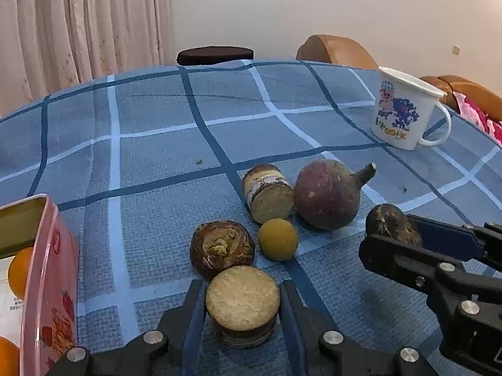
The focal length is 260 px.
(1) Is the yellow-green fruit at (278, 237) wider than 0.4 inches in width? Yes or no?
Solution: yes
(2) On the screen, to get to the white mug, which vertical direction does the yellow-green fruit at (278, 237) need to take?
Solution: up
(3) In terms of distance from the camera, is the white mug closer or farther than the yellow-green fruit at (278, 237)?
Solution: farther
